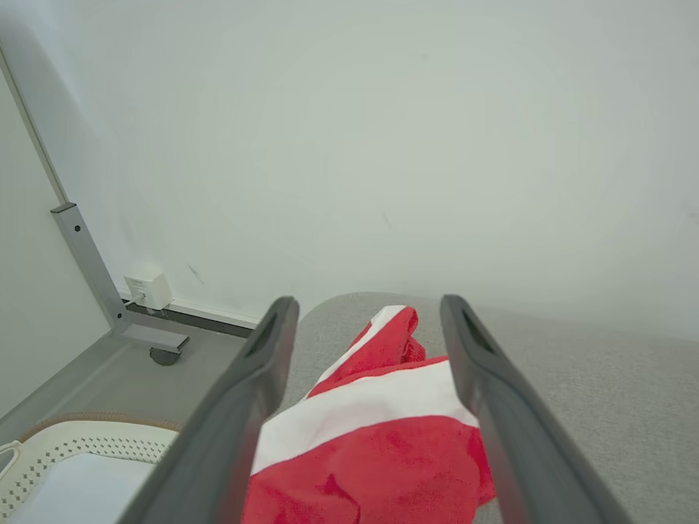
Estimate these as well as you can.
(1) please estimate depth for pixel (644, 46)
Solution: Pixel (644, 46) lies at roughly 13.9 inches from the camera.
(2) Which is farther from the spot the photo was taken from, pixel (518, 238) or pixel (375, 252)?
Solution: For pixel (518, 238) versus pixel (375, 252), the deeper object is pixel (375, 252).
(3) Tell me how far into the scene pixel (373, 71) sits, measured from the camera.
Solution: Along the camera's viewing axis, pixel (373, 71) is 18.6 inches out.
